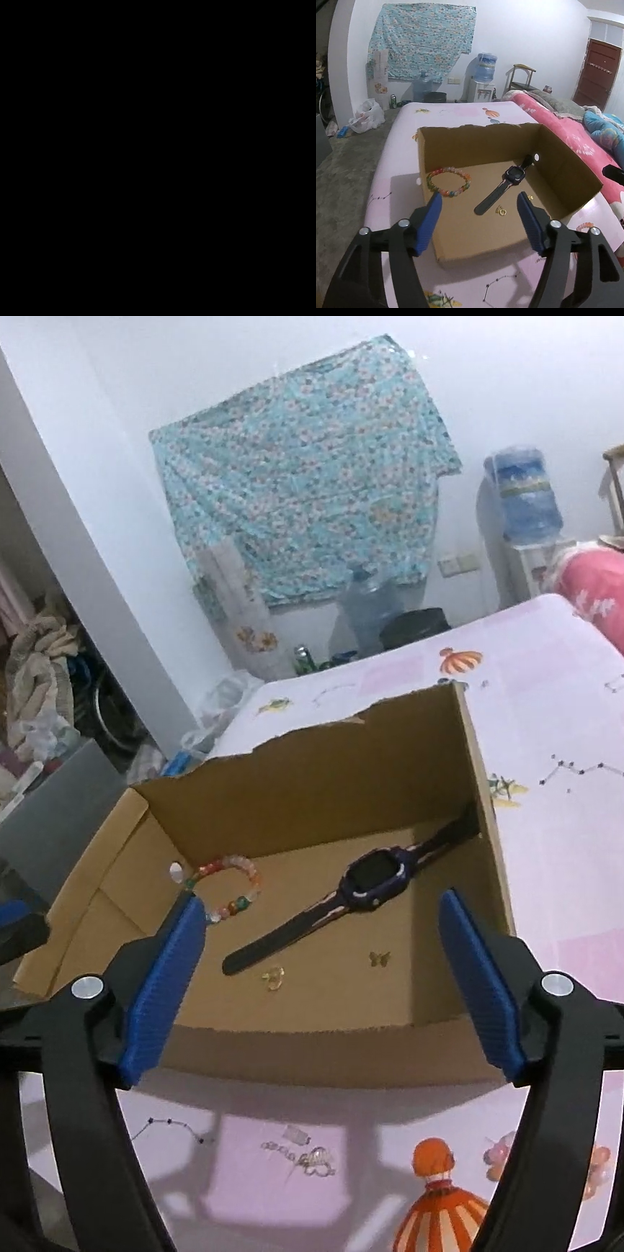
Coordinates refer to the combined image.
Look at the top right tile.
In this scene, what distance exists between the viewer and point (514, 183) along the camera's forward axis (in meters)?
0.310

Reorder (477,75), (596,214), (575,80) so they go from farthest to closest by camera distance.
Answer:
1. (575,80)
2. (477,75)
3. (596,214)

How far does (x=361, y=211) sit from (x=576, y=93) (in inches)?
141.14

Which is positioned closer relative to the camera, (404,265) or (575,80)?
(404,265)

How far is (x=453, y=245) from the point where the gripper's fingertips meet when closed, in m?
0.129

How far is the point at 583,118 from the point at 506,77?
1469mm

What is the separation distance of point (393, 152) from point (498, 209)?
297mm

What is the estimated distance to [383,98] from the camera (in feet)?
4.865

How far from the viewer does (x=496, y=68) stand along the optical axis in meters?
1.785

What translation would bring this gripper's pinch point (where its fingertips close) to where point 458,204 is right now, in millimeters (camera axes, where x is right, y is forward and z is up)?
(-29, 135, -54)

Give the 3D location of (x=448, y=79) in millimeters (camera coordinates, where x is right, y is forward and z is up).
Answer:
(-291, 1766, 1005)

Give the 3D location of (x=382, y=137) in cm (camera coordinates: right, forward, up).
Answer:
(-81.2, 117.1, 15.8)

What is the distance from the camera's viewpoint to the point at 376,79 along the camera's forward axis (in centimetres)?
131.5

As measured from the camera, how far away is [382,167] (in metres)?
0.308

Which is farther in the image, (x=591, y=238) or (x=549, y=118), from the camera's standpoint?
(x=549, y=118)

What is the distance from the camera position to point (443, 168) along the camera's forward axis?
1.052 feet

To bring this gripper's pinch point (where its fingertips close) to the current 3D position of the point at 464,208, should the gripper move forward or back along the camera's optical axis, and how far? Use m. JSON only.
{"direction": "forward", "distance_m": 0.129}

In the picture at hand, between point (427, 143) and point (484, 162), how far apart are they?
0.149 metres

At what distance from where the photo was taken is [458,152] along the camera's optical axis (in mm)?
309

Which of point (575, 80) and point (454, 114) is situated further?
point (575, 80)

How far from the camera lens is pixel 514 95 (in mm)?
792

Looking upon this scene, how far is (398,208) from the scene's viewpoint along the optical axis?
0.238 m

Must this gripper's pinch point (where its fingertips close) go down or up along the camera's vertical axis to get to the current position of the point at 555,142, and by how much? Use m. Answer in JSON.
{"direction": "up", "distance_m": 0.069}

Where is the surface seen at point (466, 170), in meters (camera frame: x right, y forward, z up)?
(-0.008, 0.334, -0.038)

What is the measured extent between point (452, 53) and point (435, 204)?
1964 mm

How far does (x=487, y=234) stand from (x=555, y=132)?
0.493m

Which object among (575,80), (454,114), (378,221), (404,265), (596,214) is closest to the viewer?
(404,265)
